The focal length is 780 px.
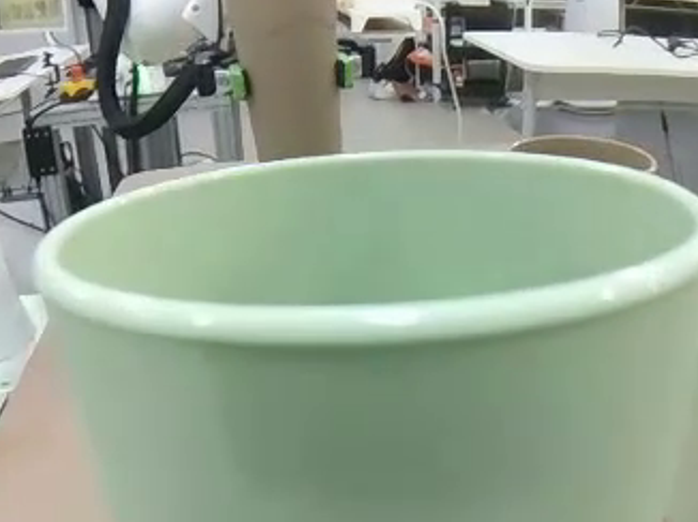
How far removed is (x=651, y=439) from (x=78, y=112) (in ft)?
7.68

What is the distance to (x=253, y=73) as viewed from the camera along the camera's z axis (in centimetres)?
54.6

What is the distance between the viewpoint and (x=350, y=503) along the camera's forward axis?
0.06m

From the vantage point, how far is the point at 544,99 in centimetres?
174.3

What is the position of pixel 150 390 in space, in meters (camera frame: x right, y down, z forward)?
(-0.016, 0.010, 0.060)

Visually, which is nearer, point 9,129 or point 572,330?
point 572,330

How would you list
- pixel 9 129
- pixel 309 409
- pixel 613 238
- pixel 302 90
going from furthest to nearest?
pixel 9 129, pixel 302 90, pixel 613 238, pixel 309 409

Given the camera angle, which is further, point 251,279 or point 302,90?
point 302,90

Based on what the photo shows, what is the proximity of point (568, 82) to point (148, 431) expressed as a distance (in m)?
1.79

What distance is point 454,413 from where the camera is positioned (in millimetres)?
56

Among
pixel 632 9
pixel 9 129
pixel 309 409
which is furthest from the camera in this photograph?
pixel 632 9

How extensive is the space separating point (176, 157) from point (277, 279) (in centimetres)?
275.6

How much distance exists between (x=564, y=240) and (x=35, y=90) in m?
2.53

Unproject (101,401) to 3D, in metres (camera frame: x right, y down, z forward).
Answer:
(-0.022, 0.012, 0.065)

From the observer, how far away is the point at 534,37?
7.030 ft

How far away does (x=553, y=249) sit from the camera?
111 millimetres

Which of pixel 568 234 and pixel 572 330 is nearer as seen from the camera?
pixel 572 330

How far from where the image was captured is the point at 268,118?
557 mm

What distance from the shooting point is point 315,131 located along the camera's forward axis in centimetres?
56.1

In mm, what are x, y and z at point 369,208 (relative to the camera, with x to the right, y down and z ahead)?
(3, -8, 121)

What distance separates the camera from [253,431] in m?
0.06

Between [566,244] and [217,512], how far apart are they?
0.220 feet

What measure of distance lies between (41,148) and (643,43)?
1.85 meters
